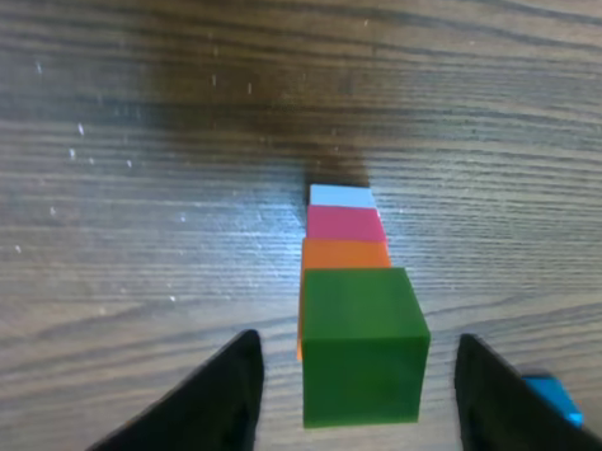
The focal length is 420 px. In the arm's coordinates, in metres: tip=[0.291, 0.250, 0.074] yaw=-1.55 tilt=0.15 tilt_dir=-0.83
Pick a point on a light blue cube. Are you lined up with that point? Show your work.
Light blue cube: pixel (341, 196)
Spot straight below the gripper: (357, 354)
Error right in the image ≈ 0.001 m
Error up in the image ≈ 0.014 m
Image right, in the arm's axes = (cos(yaw), sin(yaw)) = (cos(-1.55), sin(-1.55)) = (0.021, -1.000)
Image up, in the arm's axes = (-sin(yaw), cos(yaw)) = (1.000, 0.021)
Move = error right × image right + error up × image up = 0.001 × (0.021, -1.000) + 0.014 × (1.000, 0.021) = (0.014, -0.001) m
Goal = tip + move = (0.291, 0.250) + (0.014, -0.001) = (0.305, 0.249) m
Length of the move = √(0.014² + (-0.001)²) = 0.014 m
Lined up (within 0.02 m)? 0.014 < 0.02, so yes
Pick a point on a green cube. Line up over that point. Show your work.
Green cube: pixel (361, 347)
Spot straight below the gripper: (357, 354)
Error right in the image ≈ -0.001 m
Error up in the image ≈ 0.013 m
Image right, in the arm's axes = (cos(yaw), sin(yaw)) = (cos(-1.55), sin(-1.55)) = (0.021, -1.000)
Image up, in the arm's axes = (-sin(yaw), cos(yaw)) = (1.000, 0.021)
Move = error right × image right + error up × image up = -0.001 × (0.021, -1.000) + 0.013 × (1.000, 0.021) = (0.013, 0.001) m
Goal = tip + move = (0.291, 0.250) + (0.013, 0.001) = (0.304, 0.251) m
Length of the move = √(0.013² + 0.001²) = 0.013 m
Lined up before the move (within 0.02 m)? 0.013 < 0.02, so yes
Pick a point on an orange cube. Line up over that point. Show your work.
Orange cube: pixel (344, 253)
Spot straight below the gripper: (357, 354)
Error right in the image ≈ -0.001 m
Error up in the image ≈ 0.013 m
Image right, in the arm's axes = (cos(yaw), sin(yaw)) = (cos(-1.55), sin(-1.55)) = (0.021, -1.000)
Image up, in the arm's axes = (-sin(yaw), cos(yaw)) = (1.000, 0.021)
Move = error right × image right + error up × image up = -0.001 × (0.021, -1.000) + 0.013 × (1.000, 0.021) = (0.013, 0.001) m
Goal = tip + move = (0.291, 0.250) + (0.013, 0.001) = (0.304, 0.251) m
Length of the move = √(0.013² + 0.001²) = 0.013 m
Lined up before the move (within 0.02 m)? 0.013 < 0.02, so yes
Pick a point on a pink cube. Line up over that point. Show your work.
Pink cube: pixel (344, 222)
Spot straight below the gripper: (357, 354)
Error right in the image ≈ 0.000 m
Error up in the image ≈ 0.013 m
Image right, in the arm's axes = (cos(yaw), sin(yaw)) = (cos(-1.55), sin(-1.55)) = (0.021, -1.000)
Image up, in the arm's axes = (-sin(yaw), cos(yaw)) = (1.000, 0.021)
Move = error right × image right + error up × image up = 0.000 × (0.021, -1.000) + 0.013 × (1.000, 0.021) = (0.013, 0.000) m
Goal = tip + move = (0.291, 0.250) + (0.013, 0.000) = (0.304, 0.250) m
Length of the move = √(0.013² + 0.000²) = 0.013 m
Lined up before the move (within 0.02 m)? 0.013 < 0.02, so yes
